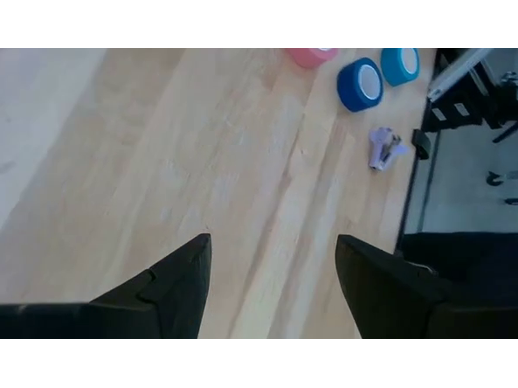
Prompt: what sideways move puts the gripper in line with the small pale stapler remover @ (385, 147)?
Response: right 17.8 cm

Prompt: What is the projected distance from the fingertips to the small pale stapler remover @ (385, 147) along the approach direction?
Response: 28.2 cm

